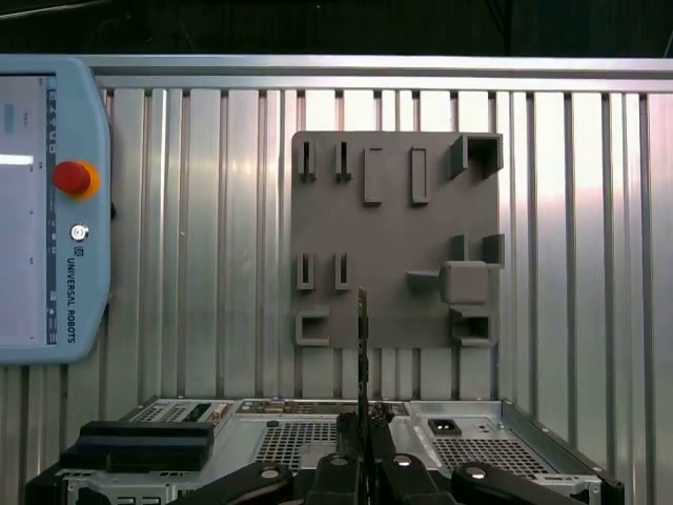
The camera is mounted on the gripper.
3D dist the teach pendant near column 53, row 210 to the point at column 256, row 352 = 24 centimetres
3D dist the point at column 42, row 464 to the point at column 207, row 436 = 25 centimetres
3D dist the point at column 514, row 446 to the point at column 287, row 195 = 31 centimetres
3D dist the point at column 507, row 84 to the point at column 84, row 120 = 42 centimetres
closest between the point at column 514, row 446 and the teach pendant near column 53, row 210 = the point at column 514, row 446
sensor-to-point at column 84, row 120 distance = 39 centimetres
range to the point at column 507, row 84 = 43 centimetres
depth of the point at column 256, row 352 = 42 centimetres
